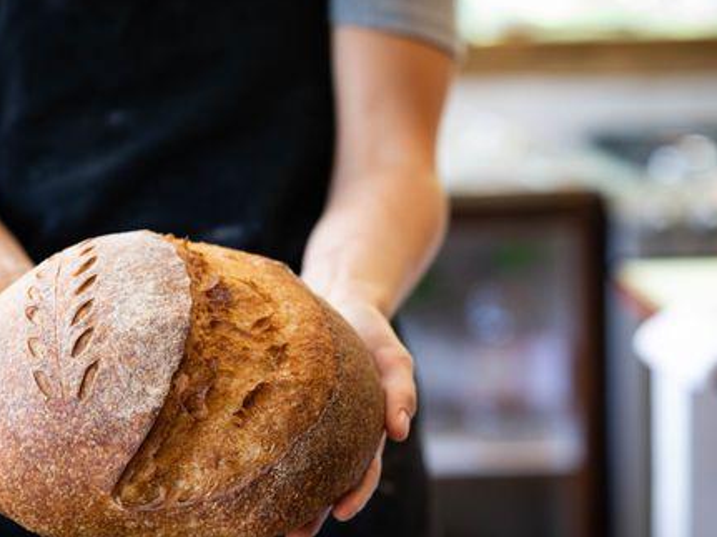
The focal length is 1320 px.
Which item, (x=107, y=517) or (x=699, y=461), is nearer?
(x=107, y=517)

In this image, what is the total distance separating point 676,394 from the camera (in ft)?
7.98

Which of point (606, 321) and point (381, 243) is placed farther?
point (606, 321)

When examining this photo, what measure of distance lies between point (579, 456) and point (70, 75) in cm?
192

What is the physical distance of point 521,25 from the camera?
397 centimetres

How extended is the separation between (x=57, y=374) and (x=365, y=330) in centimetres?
27

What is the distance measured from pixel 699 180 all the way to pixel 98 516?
2519 mm

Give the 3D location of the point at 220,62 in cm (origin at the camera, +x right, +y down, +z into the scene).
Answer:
(-14, -21, 134)

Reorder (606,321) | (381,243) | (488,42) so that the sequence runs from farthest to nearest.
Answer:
(488,42) > (606,321) > (381,243)

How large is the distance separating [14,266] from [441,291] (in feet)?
6.56

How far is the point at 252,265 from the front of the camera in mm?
1031

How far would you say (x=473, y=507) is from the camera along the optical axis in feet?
10.8

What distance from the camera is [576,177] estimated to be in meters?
3.00

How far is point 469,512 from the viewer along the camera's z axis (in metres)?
3.29

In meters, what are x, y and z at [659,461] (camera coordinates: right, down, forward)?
(0.58, 0.37, 2.58)

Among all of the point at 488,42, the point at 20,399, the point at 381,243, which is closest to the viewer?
the point at 20,399

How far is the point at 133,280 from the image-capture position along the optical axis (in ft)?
3.08

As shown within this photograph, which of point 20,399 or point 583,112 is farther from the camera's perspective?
point 583,112

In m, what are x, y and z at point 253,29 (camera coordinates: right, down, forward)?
(-0.11, -0.24, 1.34)

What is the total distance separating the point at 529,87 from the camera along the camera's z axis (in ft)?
13.2

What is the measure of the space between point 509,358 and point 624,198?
1.58ft

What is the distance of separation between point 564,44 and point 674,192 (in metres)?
1.14

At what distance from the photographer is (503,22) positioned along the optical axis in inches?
156
